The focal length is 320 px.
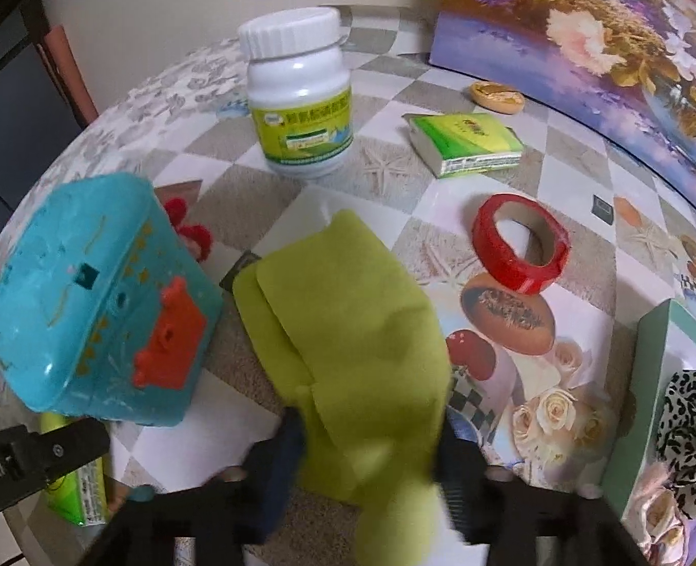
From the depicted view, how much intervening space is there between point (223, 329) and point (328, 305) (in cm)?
5.3

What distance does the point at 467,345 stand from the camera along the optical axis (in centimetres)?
13.0

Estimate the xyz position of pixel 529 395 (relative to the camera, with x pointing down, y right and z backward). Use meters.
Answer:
(0.047, 0.081, -0.116)

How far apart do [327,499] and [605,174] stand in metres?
0.306

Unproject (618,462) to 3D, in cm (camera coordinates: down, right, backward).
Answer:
(7.4, 12.1, -8.3)

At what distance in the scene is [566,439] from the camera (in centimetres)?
10.4

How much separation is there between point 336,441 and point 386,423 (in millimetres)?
20

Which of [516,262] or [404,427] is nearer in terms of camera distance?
[404,427]

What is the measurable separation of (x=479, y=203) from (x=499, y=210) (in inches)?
0.76

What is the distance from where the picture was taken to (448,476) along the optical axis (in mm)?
76

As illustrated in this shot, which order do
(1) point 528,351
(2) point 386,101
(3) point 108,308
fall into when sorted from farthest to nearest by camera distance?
(2) point 386,101 → (1) point 528,351 → (3) point 108,308

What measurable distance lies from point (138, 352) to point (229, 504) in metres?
0.056

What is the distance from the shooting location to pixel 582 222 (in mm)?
164

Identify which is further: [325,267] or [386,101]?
[386,101]

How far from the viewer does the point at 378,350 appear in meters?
0.118

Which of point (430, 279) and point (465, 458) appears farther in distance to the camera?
point (430, 279)

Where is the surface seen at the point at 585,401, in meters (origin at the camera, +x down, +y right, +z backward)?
(0.052, 0.114, -0.111)

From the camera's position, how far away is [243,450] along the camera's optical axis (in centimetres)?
11.4

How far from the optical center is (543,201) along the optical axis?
17.3 centimetres

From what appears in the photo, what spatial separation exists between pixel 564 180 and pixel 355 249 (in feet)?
0.562

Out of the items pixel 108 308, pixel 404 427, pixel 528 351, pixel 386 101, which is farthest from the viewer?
pixel 386 101

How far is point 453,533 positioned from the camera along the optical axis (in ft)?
0.296

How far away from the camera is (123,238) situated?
6.9 centimetres
